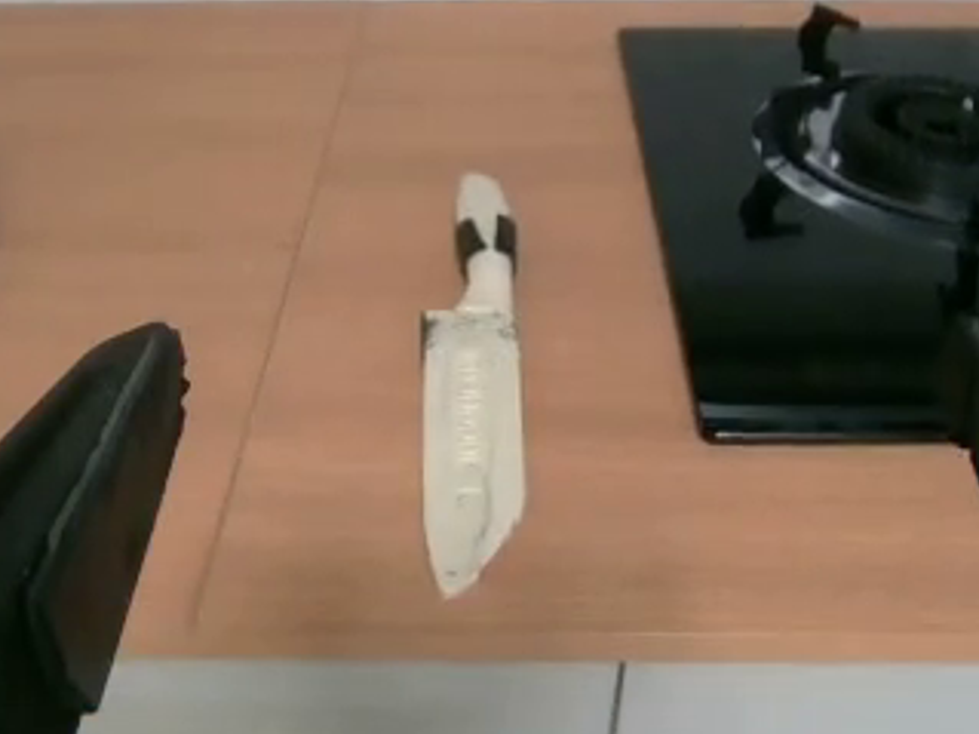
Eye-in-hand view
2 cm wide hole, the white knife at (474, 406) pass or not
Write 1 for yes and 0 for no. 0
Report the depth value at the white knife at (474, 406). approx. 40.9 cm
